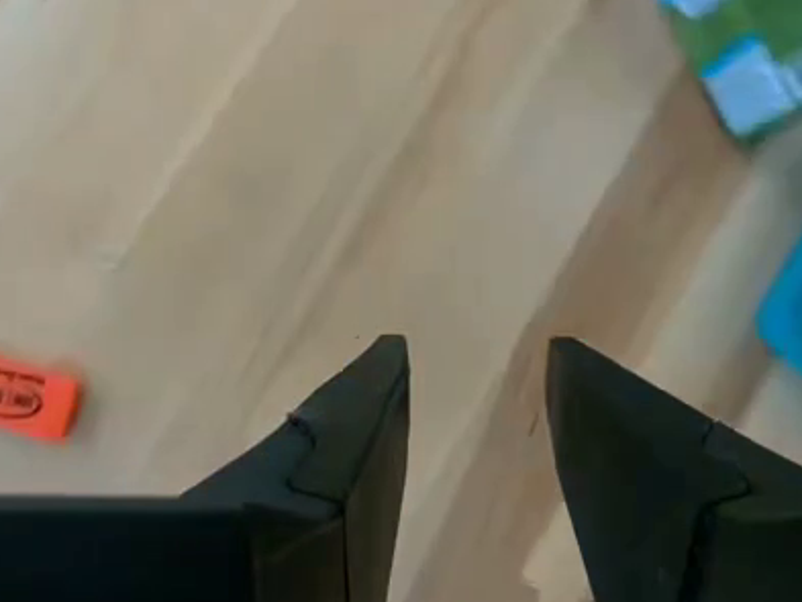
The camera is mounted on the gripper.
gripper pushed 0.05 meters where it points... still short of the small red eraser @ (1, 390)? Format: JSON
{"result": true}
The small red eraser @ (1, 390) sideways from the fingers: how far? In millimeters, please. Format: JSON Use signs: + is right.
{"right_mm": -157}
